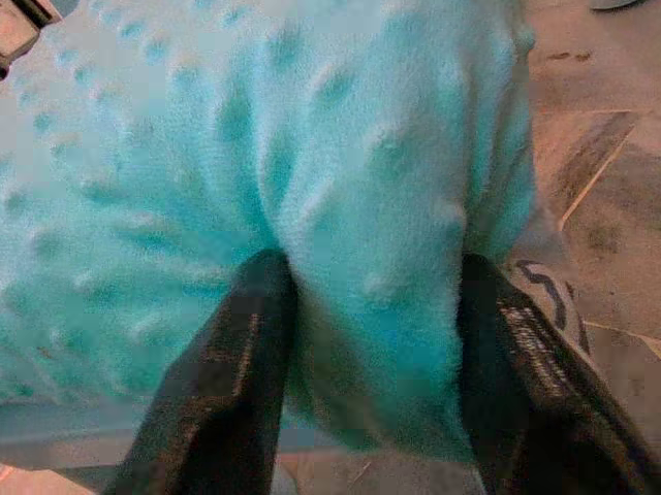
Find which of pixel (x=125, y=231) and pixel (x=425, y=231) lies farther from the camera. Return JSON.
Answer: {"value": "pixel (x=125, y=231)"}
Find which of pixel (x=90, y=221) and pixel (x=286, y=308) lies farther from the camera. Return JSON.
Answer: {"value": "pixel (x=90, y=221)"}
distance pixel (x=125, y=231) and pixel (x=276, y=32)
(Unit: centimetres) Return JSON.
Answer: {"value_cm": 5.8}
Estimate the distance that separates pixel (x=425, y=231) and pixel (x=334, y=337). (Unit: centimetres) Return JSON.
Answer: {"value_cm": 2.8}
